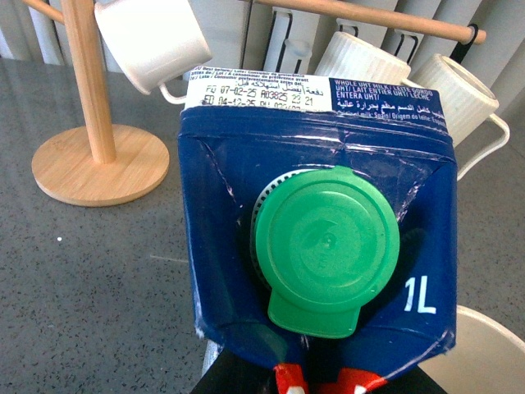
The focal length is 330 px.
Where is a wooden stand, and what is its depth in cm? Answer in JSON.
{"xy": [89, 123], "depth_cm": 29.5}
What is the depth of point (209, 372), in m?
0.061
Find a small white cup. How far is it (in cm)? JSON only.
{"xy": [151, 37], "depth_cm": 23.8}
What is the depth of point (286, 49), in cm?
48.3
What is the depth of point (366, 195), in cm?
6.7
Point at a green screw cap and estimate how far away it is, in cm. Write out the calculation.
Location: (324, 245)
Edge pixels: (314, 170), (341, 337)
Span in the image = √((341 - 314)² + (337 - 170)²) = 169 px
Actual span ≈ 3.5 cm
Depth = focal length × actual span / span in the image = 330 × 3.5 / 169 = 6.8 cm
